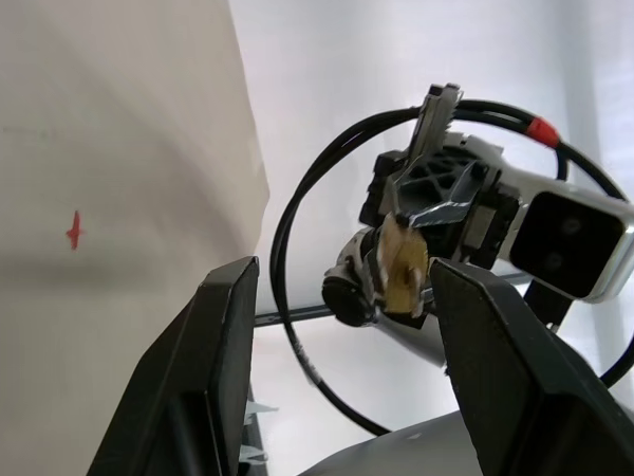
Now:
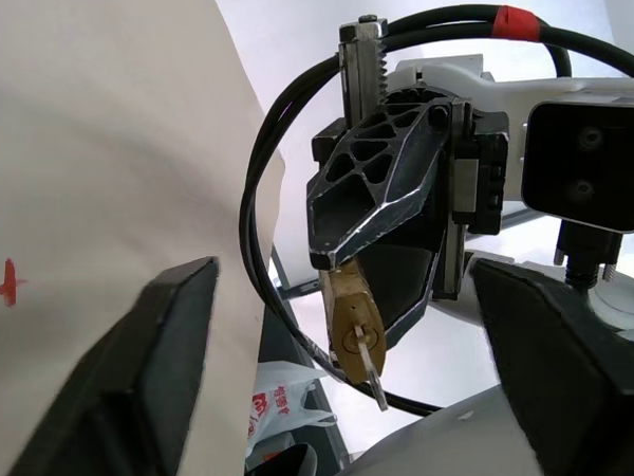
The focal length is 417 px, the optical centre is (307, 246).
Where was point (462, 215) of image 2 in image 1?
moved
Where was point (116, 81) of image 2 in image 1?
[164, 83]
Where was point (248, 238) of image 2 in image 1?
moved
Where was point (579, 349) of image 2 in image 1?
on the gripper
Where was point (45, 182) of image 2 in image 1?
[109, 153]
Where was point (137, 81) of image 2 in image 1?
[178, 88]
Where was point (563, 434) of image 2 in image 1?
on the gripper
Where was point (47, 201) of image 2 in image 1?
[107, 169]
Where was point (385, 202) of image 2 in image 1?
moved
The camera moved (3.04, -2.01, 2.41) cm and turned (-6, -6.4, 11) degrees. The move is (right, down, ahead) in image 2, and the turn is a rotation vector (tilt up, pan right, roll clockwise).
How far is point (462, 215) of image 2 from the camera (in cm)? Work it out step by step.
Same point in image 1: it moved, so can't triangulate
Depth by eye ≈ 14.6 cm
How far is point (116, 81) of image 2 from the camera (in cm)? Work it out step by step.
Same point in image 1: (164, 83)
Lens distortion: small
With the camera's turn undone = (164, 83) rotated by (6, 6.4, -11) degrees = (177, 64)
Disparity in x = 177 − 116 = 61 px
Pixels from centre = 177 − 307 = -130 px
Depth = (focal length × move right − pixels from centre × move ahead) ÷ disparity = (417 × 3.04 − (-130) × 2.41) ÷ 61 = (1267.68 − (-313.3)) ÷ 61 = 1580.98 ÷ 61 = 25.9 cm
